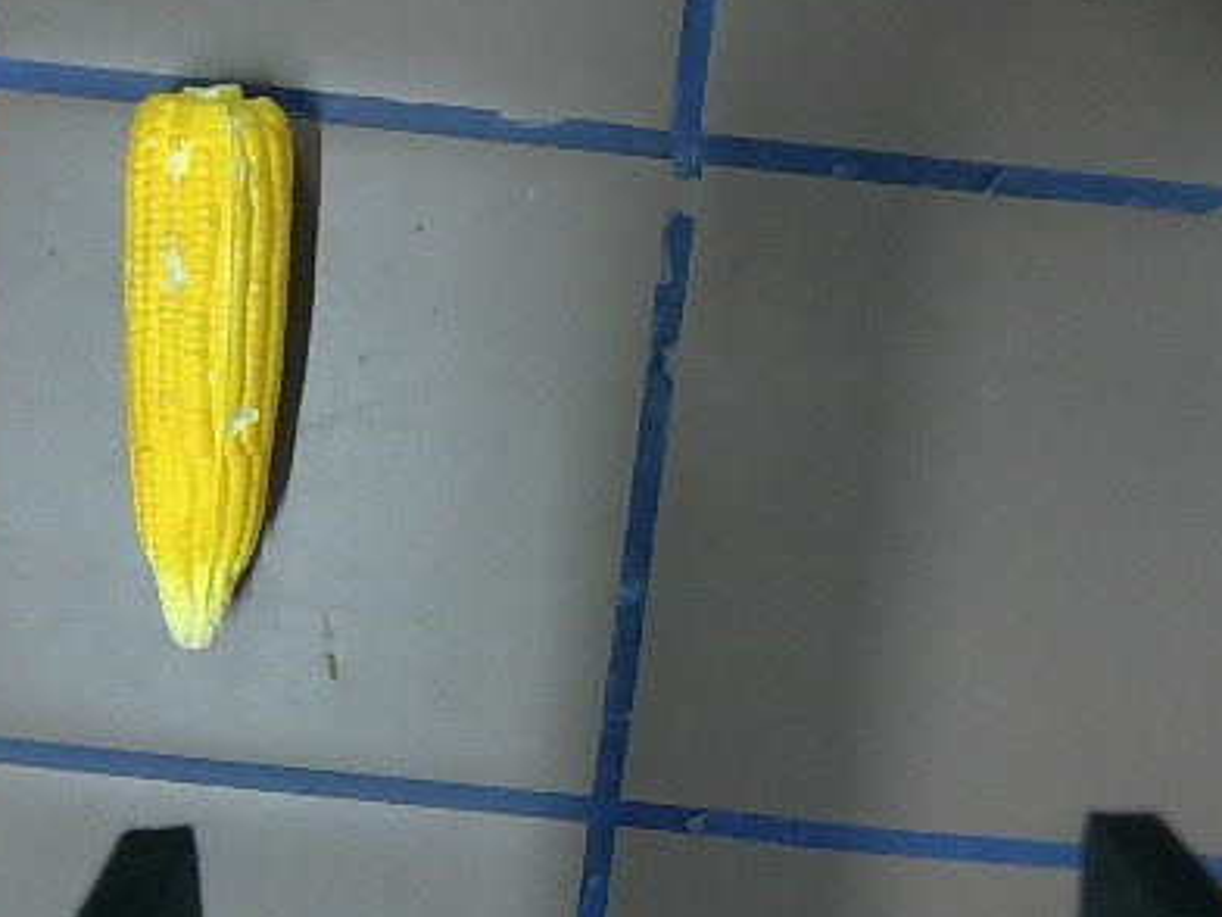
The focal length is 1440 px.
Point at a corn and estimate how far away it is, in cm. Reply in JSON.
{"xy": [207, 151], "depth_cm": 44.1}
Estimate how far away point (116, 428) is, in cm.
50.0
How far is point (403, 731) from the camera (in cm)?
51.5
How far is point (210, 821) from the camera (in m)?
0.521
